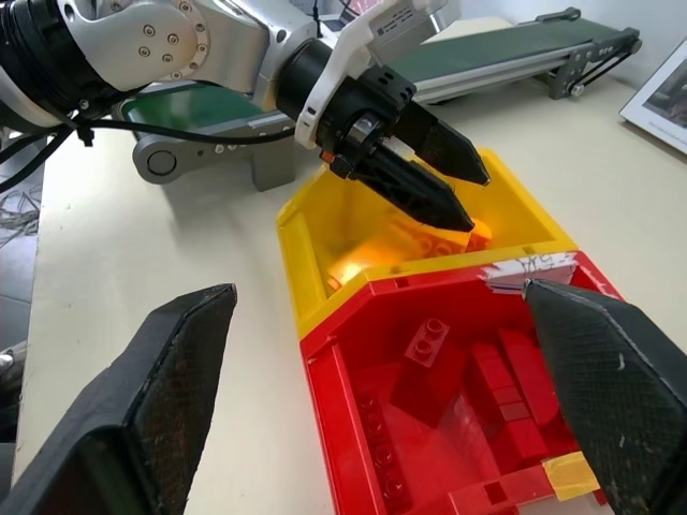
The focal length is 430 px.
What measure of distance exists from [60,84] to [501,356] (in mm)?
289

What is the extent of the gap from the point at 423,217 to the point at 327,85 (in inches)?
3.54

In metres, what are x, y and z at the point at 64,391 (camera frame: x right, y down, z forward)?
(-0.171, 0.084, 0.262)

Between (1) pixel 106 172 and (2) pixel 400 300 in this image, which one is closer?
(2) pixel 400 300

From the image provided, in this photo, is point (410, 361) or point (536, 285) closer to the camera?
point (536, 285)

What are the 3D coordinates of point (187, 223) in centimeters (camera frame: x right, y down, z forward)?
(-13.1, -3.0, 36.9)

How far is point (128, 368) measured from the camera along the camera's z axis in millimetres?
65

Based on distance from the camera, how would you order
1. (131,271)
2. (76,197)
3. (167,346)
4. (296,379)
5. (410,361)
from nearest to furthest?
1. (167,346)
2. (410,361)
3. (296,379)
4. (131,271)
5. (76,197)

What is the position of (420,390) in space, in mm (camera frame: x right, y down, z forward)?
(49, 79, 251)

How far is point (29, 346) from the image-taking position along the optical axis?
281 millimetres

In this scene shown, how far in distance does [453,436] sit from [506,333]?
0.068 m

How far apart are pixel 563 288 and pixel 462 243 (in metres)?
0.198

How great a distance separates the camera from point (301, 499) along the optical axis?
22.7cm

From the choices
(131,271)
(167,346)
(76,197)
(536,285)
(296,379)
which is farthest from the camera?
(76,197)

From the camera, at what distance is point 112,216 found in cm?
37.2

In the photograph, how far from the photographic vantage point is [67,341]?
0.936 feet

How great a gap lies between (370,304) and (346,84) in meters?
0.120

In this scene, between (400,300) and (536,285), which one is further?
(400,300)

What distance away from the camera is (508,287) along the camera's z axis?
235 mm

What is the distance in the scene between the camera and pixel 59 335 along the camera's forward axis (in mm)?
288

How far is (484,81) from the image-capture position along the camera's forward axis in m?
0.492

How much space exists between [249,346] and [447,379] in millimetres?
131

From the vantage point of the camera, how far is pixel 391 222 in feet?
1.072
